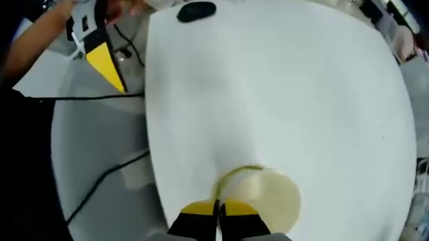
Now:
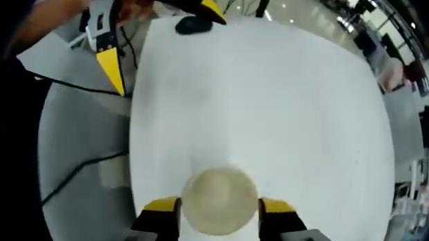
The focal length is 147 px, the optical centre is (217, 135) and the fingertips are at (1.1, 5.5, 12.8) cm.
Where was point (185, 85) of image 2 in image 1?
[198, 75]
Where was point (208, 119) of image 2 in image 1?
[227, 110]
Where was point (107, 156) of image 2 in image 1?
[128, 161]
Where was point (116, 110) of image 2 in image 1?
[130, 112]
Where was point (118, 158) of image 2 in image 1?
[141, 161]
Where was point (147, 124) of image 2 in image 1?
[163, 123]
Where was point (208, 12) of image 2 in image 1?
out of view
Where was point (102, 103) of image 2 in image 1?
[113, 106]
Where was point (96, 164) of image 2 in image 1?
[118, 170]
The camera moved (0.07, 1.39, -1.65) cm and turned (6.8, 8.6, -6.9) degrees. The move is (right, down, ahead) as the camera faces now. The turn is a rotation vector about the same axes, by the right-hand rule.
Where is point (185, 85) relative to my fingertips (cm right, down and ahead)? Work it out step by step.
Same point in image 1: (198, 75)
Lens distortion: small
With the camera's turn undone = (198, 75) rotated by (-6.8, -8.6, 6.9) degrees = (183, 90)
Shift in y = 90 − 85 = 5 px, too small to triangulate
Depth by eye ≈ 28.1 cm
Right of the camera ≈ -6.5 cm
Down from the camera ≈ -10.1 cm
Offset = (right, down, depth) − fingertips = (-6.5, -10.1, 28.1) − (1.1, 5.5, 12.8) = (-7.6, -15.6, 15.3) cm
Is that point where the fingertips would close? no
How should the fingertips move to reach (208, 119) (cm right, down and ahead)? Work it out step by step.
Same point in image 1: (227, 110)
Lens distortion: small
With the camera's turn undone = (227, 110) rotated by (-6.8, -8.6, 6.9) degrees = (207, 128)
Shift in y = 128 − 119 = 9 px, too small to triangulate
Depth by eye ≈ 27.1 cm
Right of the camera = (x − centre x) × depth / focal length = (208 − 217) × 27.1 / 147 = -1.7 cm
Down from the camera = (y − centre y) × depth / focal length = (119 − 135) × 27.1 / 147 = -2.9 cm
Offset = (right, down, depth) − fingertips = (-1.7, -2.9, 27.1) − (1.1, 5.5, 12.8) = (-2.8, -8.4, 14.3) cm
Is that point where the fingertips would close? no
